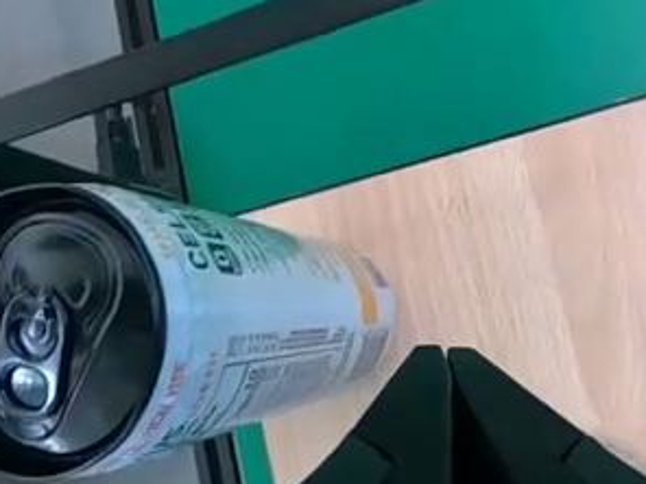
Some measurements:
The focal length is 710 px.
In this image, the depth of the white can at (145, 352) is roughly 0.123 m.
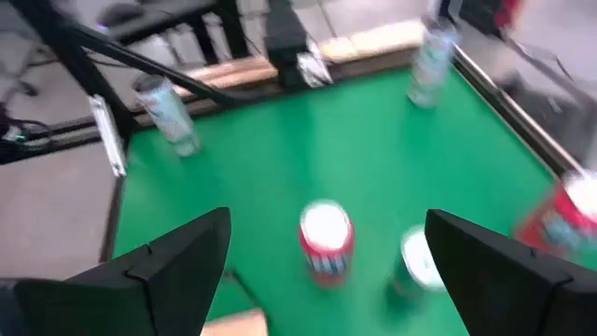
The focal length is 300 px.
In this image, the depth of pixel (252, 193) is roughly 0.522 m.
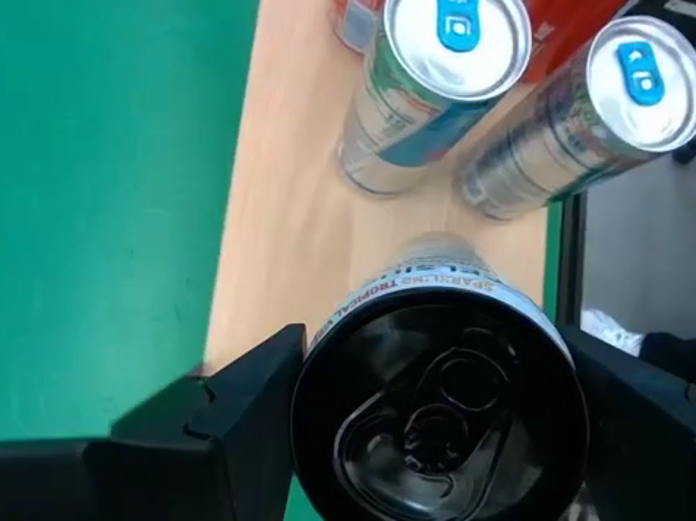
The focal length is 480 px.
In this image, the depth of the can at (435, 407) is roughly 0.089 m.
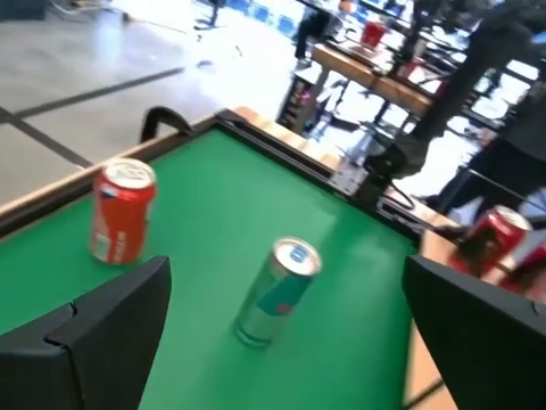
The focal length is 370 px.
In this image, the depth of pixel (92, 152) is roughly 1.767 m.
